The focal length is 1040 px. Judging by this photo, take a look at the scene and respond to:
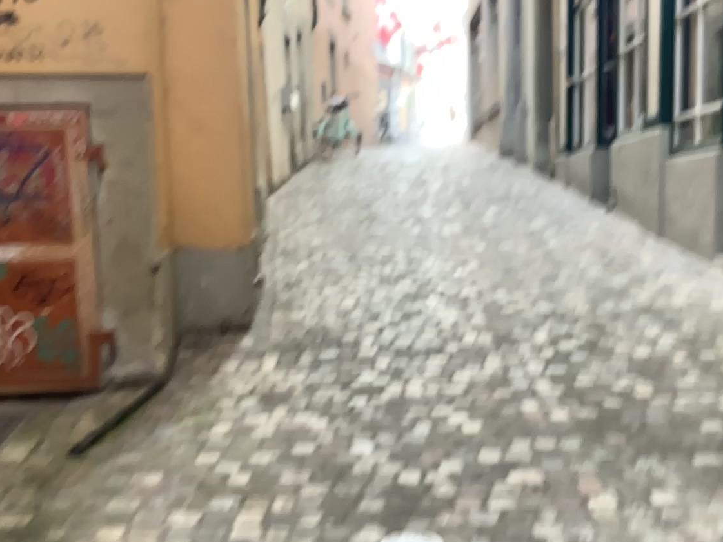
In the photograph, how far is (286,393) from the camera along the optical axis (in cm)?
458

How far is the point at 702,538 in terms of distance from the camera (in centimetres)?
305

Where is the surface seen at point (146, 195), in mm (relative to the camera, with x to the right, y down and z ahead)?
(-988, -344, 4898)

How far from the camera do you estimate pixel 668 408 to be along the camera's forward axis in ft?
13.9

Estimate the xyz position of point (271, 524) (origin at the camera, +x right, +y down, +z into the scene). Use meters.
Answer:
(-0.28, 0.78, 3.21)

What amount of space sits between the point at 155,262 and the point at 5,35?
1.18 m

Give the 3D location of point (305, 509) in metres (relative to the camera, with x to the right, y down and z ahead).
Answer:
(-0.18, 0.77, 3.32)

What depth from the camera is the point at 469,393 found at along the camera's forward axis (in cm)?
450

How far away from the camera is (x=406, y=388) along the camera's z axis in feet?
15.0

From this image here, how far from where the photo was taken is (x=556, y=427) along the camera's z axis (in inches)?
160

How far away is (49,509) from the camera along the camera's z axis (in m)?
3.33

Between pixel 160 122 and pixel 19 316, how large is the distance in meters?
1.09

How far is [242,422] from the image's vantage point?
4200 mm

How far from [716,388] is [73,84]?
316cm

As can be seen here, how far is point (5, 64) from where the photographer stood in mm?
4799
